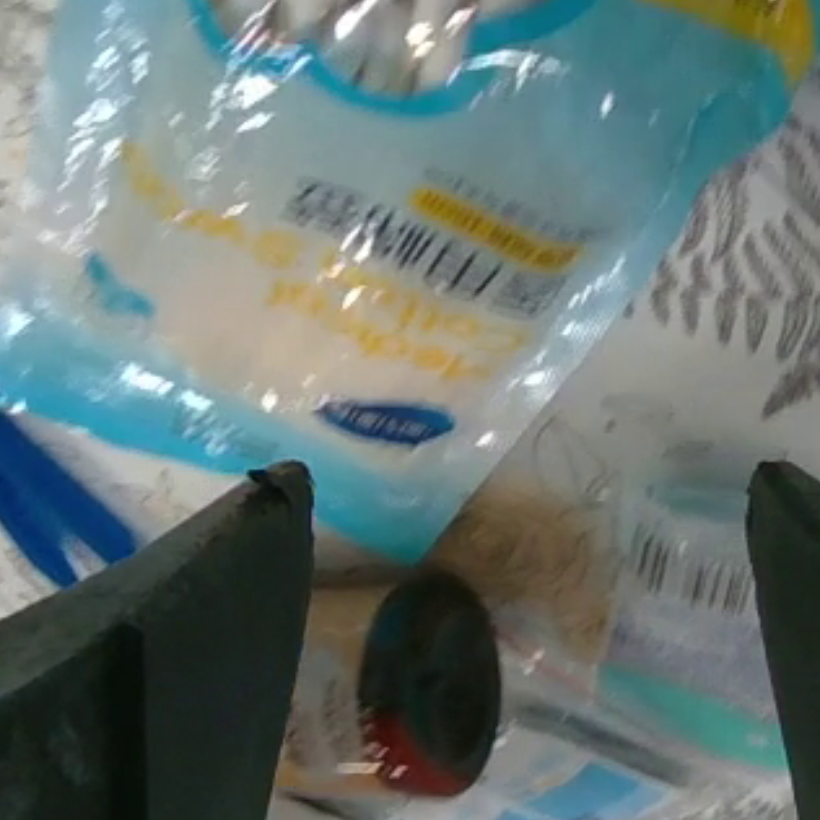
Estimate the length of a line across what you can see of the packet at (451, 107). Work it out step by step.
Physical size ≈ 9.3 cm
Endpoints: (55, 30), (727, 162)
Size in pixels = sqrt((727 - 55)^2 + (162 - 30)^2) = 685 px
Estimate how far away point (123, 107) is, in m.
0.16
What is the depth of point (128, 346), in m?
0.20
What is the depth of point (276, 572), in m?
0.12
